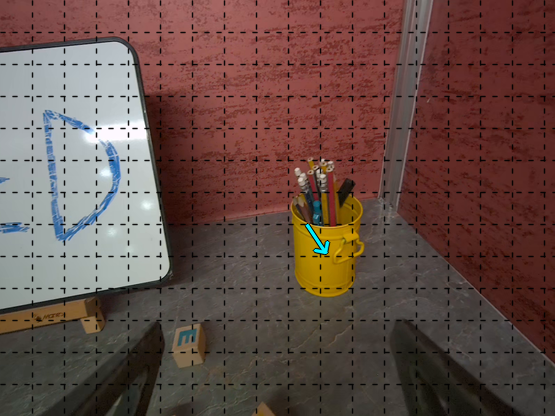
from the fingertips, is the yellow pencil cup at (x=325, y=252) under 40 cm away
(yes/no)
yes

